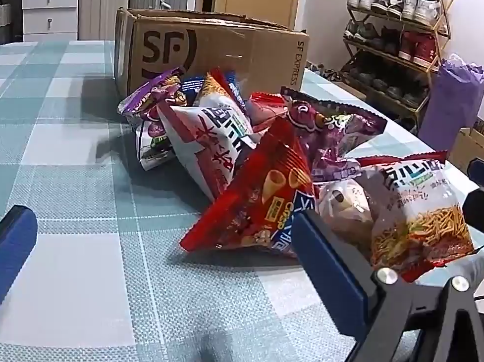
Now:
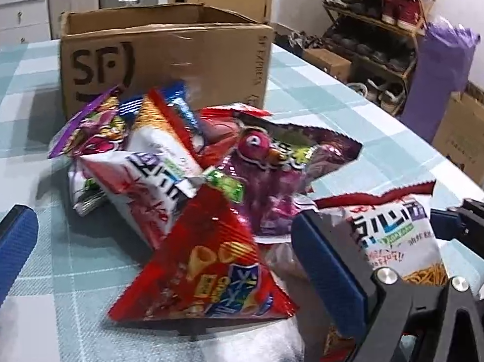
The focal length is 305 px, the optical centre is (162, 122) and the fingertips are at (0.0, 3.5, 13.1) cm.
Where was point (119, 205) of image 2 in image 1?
[185, 159]
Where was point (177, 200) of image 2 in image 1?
[240, 151]
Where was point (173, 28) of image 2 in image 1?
[230, 24]
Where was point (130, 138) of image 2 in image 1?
[198, 102]
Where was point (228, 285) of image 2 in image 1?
[292, 212]
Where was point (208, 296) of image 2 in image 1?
[276, 221]
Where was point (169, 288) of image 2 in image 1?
[243, 210]
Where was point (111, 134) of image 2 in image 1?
[178, 101]
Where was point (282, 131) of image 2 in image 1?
[322, 108]
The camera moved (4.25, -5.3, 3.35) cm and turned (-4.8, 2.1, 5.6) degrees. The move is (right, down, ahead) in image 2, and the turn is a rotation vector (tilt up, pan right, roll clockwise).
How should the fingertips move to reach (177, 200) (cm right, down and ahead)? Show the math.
In image 1: (240, 151)
Lens distortion: small
Corrected for the turn = (240, 151) rotated by (4.8, -2.1, -5.6) degrees = (229, 118)
Disparity in y = 118 - 200 = -82 px
Pixels from centre = 118 - 122 = -4 px
Depth = (focal length · move down - pixels from centre · move ahead) / disparity = (305 · (-5.3) - (-4) · 3.35) / (-82) = (-1616.5 - (-13.4)) / (-82) = -1603.1 / (-82) = 19.5 cm
Right of the camera = (x - centre x) · depth / focal length = (177 - 162) · 19.5 / 305 = 1.0 cm
Down from the camera = (y - centre y) · depth / focal length = (200 - 122) · 19.5 / 305 = 5.0 cm
From the fingertips = (right, down, depth) - fingertips = (1.0, 5.0, 19.5) - (0.0, 3.5, 13.1) = (1.0, 1.5, 6.4) cm
Between the fingers? no
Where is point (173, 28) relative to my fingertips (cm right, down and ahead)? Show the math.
In image 1: (230, 24)
Lens distortion: too large to triangulate
Estimated depth ≈ 29.0 cm
Right of the camera ≈ 1.0 cm
Down from the camera ≈ -9.2 cm
From the fingertips = (right, down, depth) - fingertips = (1.0, -9.2, 29.0) - (0.0, 3.5, 13.1) = (1.0, -12.7, 15.9) cm
Between the fingers? no
